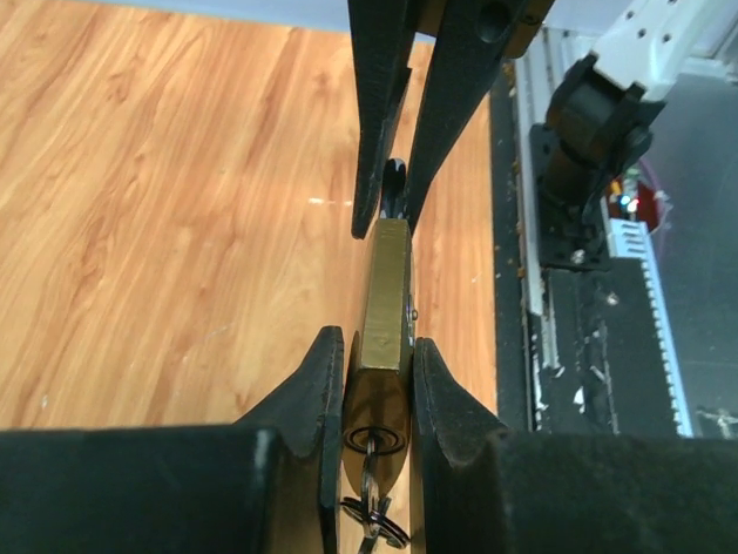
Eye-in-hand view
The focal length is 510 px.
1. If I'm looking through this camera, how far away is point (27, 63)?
About 0.600 m.
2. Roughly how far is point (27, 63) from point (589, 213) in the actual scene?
About 0.657 m.
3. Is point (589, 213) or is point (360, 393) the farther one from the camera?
Point (589, 213).
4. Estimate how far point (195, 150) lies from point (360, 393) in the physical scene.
About 0.494 m.
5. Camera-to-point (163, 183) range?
About 0.513 m.
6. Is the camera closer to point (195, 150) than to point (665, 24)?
No.
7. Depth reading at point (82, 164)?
About 0.520 m.
